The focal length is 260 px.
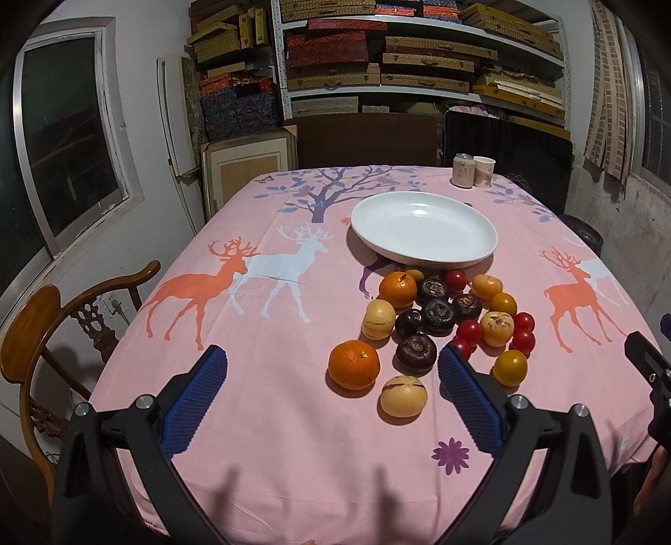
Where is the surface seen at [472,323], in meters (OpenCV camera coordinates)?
(0.150, 0.049, 0.241)

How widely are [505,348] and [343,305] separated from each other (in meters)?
0.207

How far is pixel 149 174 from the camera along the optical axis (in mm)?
1088

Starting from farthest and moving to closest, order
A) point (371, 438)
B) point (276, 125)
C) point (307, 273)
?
point (276, 125) > point (307, 273) > point (371, 438)

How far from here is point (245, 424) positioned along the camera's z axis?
7.80 inches

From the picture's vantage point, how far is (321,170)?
2.521ft

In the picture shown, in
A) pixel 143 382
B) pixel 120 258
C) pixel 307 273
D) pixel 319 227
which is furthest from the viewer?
pixel 120 258

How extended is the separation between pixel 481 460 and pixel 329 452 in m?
0.132

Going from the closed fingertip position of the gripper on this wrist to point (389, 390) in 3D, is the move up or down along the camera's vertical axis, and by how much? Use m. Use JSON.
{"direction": "down", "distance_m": 0.061}

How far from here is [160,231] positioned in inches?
49.26

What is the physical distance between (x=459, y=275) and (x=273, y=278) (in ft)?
0.843

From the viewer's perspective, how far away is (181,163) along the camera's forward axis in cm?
132.2

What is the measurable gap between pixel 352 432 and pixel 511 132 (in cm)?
167.8

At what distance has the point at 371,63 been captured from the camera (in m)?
1.062

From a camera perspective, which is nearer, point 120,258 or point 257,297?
point 257,297

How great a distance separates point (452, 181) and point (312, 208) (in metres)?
0.421

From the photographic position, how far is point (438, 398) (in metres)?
0.208

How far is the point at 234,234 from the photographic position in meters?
0.465

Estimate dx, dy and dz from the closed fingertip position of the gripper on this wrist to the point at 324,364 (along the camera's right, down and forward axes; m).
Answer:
(-0.007, 0.055, 0.120)

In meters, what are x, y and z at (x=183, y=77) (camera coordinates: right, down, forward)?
(-0.947, -1.273, 1.068)

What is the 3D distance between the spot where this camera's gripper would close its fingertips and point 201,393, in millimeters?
70

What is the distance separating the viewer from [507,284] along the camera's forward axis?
320mm

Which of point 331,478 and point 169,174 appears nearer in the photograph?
point 331,478

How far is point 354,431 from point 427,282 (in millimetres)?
199

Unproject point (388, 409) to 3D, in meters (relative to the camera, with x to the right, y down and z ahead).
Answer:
(0.048, 0.112, 0.194)

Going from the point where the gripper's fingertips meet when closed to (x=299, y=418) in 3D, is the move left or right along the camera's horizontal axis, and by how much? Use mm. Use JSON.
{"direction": "left", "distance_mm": 29}
